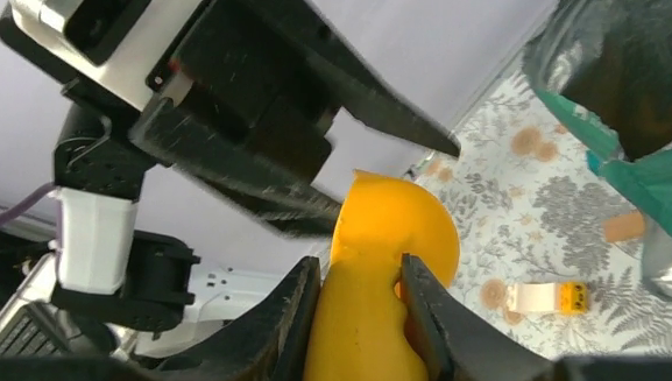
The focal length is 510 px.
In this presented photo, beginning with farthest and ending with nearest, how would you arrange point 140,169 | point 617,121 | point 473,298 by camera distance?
point 473,298, point 140,169, point 617,121

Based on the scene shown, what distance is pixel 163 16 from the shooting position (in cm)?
23.1

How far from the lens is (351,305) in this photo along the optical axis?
0.12 m

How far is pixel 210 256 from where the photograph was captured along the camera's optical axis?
0.92 meters

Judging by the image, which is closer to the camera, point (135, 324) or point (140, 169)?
point (140, 169)

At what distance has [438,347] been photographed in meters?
0.08

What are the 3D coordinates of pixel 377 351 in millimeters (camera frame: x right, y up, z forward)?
(8, -31, 95)

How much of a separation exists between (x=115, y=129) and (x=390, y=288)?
248 mm

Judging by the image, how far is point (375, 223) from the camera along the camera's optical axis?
0.579 feet

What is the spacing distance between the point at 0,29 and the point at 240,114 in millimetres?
147

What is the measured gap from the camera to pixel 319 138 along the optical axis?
27.9 centimetres

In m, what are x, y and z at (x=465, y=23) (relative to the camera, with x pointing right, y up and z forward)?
(0.208, 0.267, 0.803)

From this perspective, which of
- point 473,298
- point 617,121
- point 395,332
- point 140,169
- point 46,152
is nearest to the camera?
point 395,332

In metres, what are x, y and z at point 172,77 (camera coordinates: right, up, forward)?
(-0.072, 0.050, 0.227)

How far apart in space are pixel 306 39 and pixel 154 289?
38.7cm

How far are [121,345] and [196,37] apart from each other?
48.7 centimetres

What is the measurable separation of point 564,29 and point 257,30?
0.540ft

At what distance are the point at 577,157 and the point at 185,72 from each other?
0.55m

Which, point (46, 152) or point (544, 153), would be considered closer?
point (544, 153)

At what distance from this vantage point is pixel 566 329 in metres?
0.55

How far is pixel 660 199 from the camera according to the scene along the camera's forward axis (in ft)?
0.68

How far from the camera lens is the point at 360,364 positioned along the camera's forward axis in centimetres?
9.1
